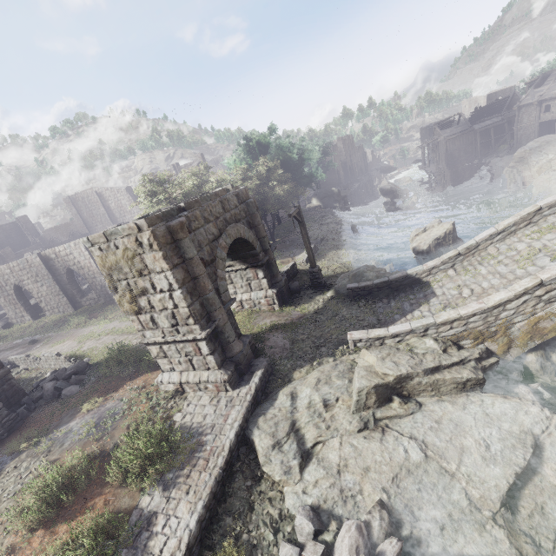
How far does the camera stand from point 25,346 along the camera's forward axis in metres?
20.7

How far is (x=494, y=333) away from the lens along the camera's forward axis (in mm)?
8570

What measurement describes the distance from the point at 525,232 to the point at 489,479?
8.77 m

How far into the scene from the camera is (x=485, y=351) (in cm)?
862

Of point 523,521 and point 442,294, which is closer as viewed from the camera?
point 523,521

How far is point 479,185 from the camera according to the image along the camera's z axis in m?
37.6

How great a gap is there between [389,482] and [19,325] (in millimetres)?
35644

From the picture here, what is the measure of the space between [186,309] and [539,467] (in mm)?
9663

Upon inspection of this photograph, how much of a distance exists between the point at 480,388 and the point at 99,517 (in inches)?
404

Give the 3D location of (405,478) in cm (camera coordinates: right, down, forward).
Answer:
(298, 468, 650)

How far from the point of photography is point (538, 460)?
21.3 feet

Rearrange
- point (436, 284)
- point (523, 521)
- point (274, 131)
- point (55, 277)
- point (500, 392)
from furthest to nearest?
point (274, 131) > point (55, 277) > point (436, 284) > point (500, 392) > point (523, 521)

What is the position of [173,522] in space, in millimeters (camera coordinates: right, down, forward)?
(-2308, 5392, 6129)

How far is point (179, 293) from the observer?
27.0 ft

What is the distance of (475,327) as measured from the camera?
8617 millimetres

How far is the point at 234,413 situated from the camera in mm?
8414

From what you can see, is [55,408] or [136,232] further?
[55,408]

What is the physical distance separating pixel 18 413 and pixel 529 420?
18.0 metres

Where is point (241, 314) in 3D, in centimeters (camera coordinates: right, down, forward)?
(-189, 185, 1426)

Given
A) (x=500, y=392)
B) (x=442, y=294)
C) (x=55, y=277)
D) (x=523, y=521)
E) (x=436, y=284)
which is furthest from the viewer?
(x=55, y=277)

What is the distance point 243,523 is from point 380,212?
1522 inches

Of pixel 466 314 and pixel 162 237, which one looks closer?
pixel 162 237

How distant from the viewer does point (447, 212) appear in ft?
100
